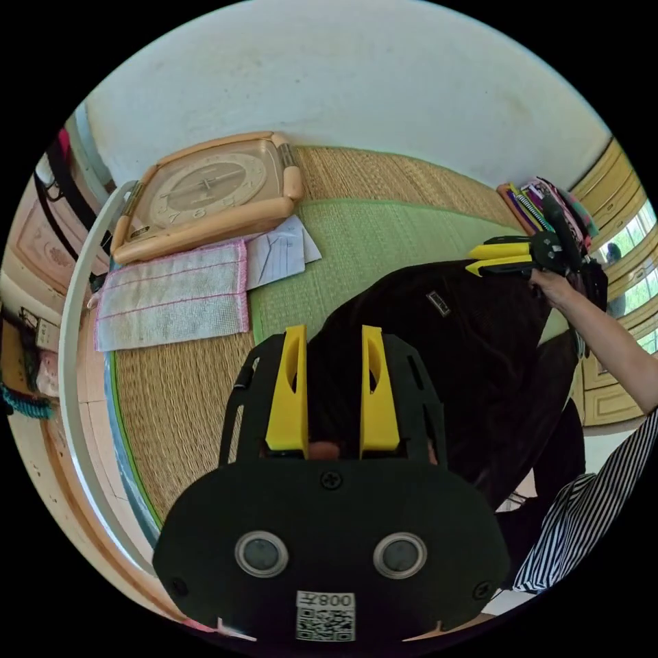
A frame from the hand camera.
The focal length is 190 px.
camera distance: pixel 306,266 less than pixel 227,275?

no

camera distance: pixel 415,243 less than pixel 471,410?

no

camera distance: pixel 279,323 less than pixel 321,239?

yes

